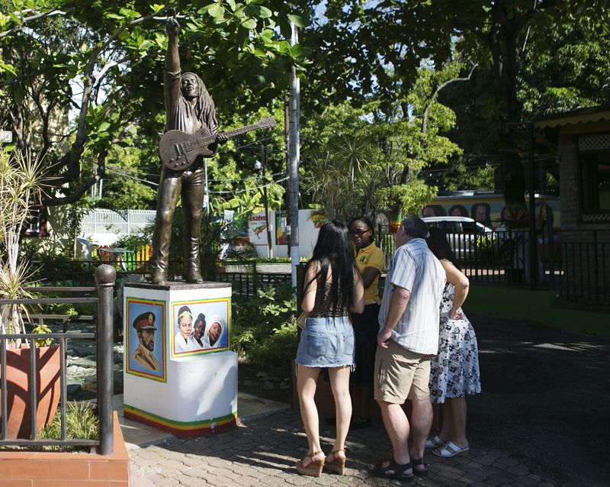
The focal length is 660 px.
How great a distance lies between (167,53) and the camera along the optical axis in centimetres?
566

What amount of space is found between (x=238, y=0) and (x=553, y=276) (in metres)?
7.36

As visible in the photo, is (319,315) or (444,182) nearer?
(319,315)

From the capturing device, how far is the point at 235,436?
5504 millimetres

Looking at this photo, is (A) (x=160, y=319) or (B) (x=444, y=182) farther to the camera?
(B) (x=444, y=182)

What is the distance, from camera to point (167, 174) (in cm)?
583

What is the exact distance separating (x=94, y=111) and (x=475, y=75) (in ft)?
81.2

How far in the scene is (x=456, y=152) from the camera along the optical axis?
31.1 meters

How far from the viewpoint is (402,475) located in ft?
14.8

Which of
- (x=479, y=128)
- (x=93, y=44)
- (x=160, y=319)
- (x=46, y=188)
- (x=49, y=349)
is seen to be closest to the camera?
(x=49, y=349)

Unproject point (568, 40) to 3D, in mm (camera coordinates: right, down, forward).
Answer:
(11138, -8591, 27719)

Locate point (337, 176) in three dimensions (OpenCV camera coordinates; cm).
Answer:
(145, -298, 2931)

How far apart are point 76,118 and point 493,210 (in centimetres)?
2655

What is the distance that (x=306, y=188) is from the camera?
34938mm

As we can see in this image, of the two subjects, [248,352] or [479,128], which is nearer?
[248,352]

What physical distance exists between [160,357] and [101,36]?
8307mm

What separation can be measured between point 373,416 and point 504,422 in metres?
1.19

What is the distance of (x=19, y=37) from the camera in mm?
13258

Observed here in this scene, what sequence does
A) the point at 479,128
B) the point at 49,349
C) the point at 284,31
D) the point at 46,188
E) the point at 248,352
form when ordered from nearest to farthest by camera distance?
the point at 49,349 < the point at 284,31 < the point at 248,352 < the point at 46,188 < the point at 479,128

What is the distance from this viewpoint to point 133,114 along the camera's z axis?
12.1 m

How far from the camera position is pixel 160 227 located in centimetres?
596

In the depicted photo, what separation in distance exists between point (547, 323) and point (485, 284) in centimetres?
242

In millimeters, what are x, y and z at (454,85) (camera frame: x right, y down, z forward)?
(7727, -8120, 33812)
